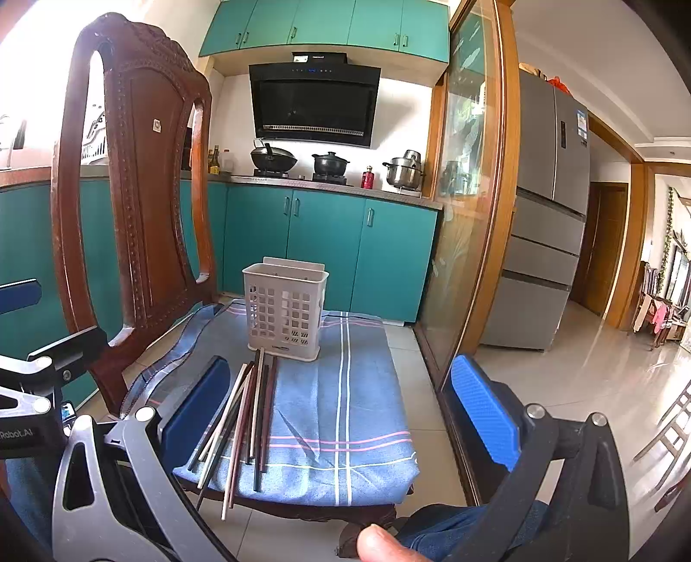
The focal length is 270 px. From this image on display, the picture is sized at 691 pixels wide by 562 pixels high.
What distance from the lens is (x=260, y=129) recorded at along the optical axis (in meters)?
1.729

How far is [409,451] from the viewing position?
25.9 centimetres

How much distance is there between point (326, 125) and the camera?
5.507 feet

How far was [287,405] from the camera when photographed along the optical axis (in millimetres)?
349

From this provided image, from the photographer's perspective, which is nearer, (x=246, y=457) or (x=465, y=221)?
(x=246, y=457)

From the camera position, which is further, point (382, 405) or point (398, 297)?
point (398, 297)

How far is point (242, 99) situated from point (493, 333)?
2541mm

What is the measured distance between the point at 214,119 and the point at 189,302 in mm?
2054

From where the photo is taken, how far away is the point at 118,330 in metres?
0.702

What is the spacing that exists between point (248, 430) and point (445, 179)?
1.587 m

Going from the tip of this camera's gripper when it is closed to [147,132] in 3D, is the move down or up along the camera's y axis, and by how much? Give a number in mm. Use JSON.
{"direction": "up", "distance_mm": 275}

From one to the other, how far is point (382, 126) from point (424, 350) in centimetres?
159.3

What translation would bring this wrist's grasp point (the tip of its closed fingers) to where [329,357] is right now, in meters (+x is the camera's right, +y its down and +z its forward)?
(-0.022, 0.105, 0.349)

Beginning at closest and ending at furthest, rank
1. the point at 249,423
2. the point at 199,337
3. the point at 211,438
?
1. the point at 211,438
2. the point at 249,423
3. the point at 199,337

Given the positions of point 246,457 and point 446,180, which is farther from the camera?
point 446,180

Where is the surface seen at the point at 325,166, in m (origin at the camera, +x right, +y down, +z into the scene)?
(-0.098, -0.729, 1.586)

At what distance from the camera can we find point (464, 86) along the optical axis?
43.46 inches

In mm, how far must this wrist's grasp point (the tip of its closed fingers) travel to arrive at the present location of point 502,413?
81

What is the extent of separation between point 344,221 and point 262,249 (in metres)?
0.519

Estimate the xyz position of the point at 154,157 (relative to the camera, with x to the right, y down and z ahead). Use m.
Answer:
(-0.312, -0.207, 0.329)

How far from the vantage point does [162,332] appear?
364mm

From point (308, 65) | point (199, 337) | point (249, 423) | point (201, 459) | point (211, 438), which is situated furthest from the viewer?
point (308, 65)

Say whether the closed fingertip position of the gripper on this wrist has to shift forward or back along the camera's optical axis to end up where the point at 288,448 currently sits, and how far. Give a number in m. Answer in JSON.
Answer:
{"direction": "forward", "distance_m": 0.142}

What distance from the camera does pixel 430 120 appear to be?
1693mm

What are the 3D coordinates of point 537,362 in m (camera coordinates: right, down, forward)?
(1.265, 0.527, 1.311)

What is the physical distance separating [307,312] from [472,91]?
1382mm

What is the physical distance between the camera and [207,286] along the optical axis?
0.547 m
